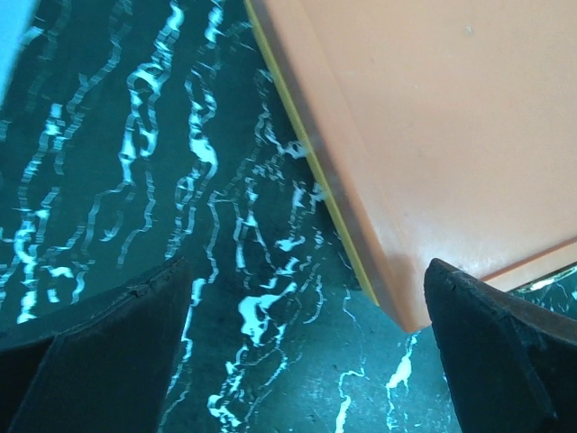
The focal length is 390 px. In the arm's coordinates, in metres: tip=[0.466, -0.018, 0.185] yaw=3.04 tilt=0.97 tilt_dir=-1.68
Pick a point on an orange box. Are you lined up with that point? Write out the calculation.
Orange box: at (496, 116)
Spot straight below the gripper: (306, 261)
Gap right in the image ≈ 0.085 m
Gap up in the image ≈ 0.066 m
Image right, in the arm's axes = (cos(yaw), sin(yaw)) = (cos(3.04), sin(3.04)) = (-0.995, 0.101)
Image up, in the arm's axes = (-sin(yaw), cos(yaw)) = (-0.101, -0.995)
Move = gap right × image right + gap up × image up = 0.085 × (-0.995, 0.101) + 0.066 × (-0.101, -0.995) = (-0.091, -0.057) m
New position = tip + move = (0.466, -0.018) + (-0.091, -0.057) = (0.375, -0.075) m
Length of the move = √((-0.091)² + (-0.057)²) = 0.107 m
Lined up (within 0.02 m)? 0.107 ≥ 0.02, so no
